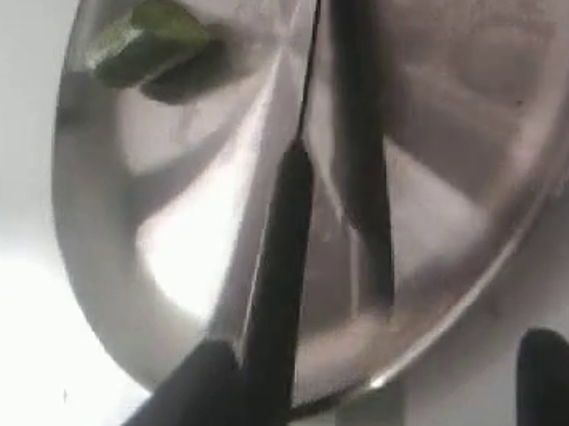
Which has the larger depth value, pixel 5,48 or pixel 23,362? Pixel 5,48
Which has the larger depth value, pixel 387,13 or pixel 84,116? Pixel 84,116
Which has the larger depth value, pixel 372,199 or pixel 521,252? Pixel 372,199
